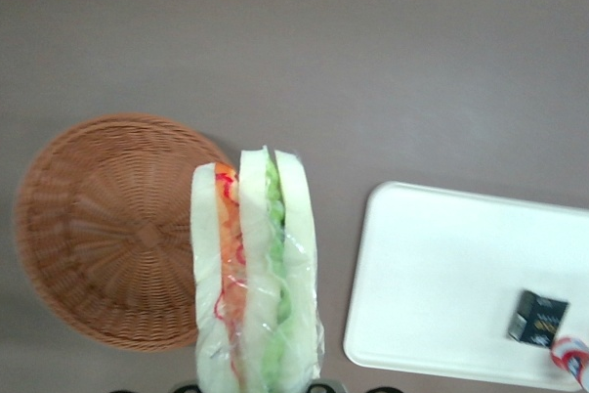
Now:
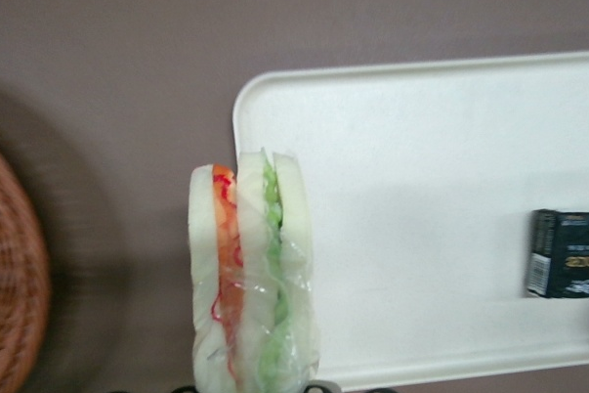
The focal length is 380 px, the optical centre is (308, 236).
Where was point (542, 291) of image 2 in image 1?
[517, 337]
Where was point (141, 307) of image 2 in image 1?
hidden
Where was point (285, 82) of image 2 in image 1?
[402, 186]
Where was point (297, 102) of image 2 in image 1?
[405, 198]
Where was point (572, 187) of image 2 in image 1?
[549, 281]
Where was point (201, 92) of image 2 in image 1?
[353, 180]
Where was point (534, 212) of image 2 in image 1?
[523, 290]
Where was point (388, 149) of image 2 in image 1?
[449, 235]
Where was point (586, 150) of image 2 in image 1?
[562, 261]
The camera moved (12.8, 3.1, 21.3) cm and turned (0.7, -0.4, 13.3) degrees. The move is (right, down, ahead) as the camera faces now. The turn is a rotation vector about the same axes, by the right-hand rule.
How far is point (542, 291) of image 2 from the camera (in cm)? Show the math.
Match in image 1: (517, 337)
Lens distortion: small
With the camera's turn undone = (517, 337) rotated by (-0.7, 0.4, -13.3) degrees = (539, 291)
Parallax in x = 539 - 542 = -3 px, too small to triangulate
Depth by eye: about 30.6 cm
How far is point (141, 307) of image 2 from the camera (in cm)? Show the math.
Match in image 1: hidden, so can't triangulate
Depth by eye: about 31.5 cm
